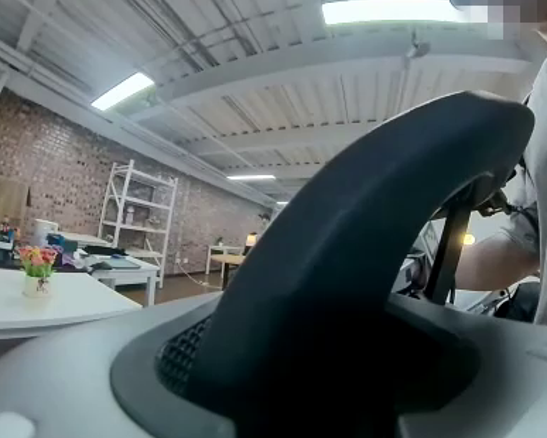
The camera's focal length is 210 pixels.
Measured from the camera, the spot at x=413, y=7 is 0.72 m away.
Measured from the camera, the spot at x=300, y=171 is 5.05 m away.
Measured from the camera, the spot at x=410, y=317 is 0.08 m away.
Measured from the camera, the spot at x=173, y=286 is 4.08 m away.
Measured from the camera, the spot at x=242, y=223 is 6.68 m away.
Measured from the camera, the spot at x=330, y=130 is 3.27 m away.
